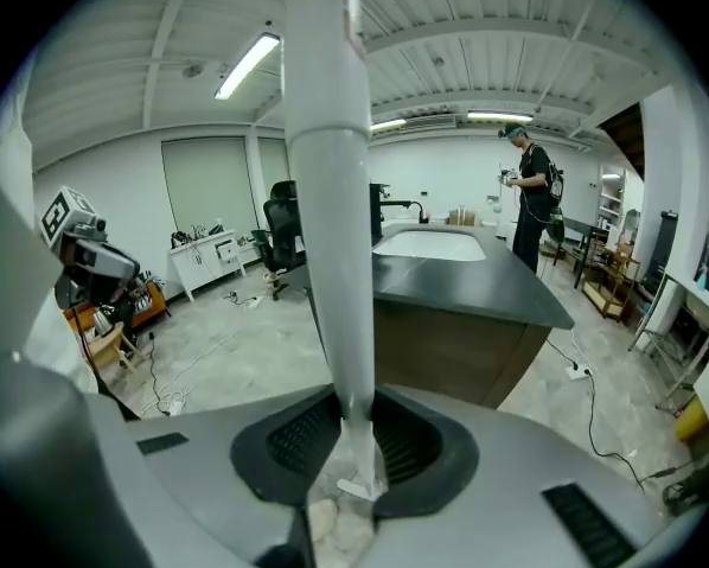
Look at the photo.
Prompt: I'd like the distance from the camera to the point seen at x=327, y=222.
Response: That's 0.06 m.

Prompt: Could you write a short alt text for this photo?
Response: Fisheye view from a gripper in a bright white workshop, with a person standing beyond a dark-topped table.

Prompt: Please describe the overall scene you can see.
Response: You are in a bright indoor room with white walls, a ribbed white ceiling and long ceiling lights. A dark-topped table stands in the middle, with an office chair behind it, and a person in dark clothes with a backpack and headgear stands on the far right side. Cables run over the pale floor, and furniture lines the sides of the room.

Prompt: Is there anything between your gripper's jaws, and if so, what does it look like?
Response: Yes, a long, smooth, pale pole-like object is between the dark-padded jaws.

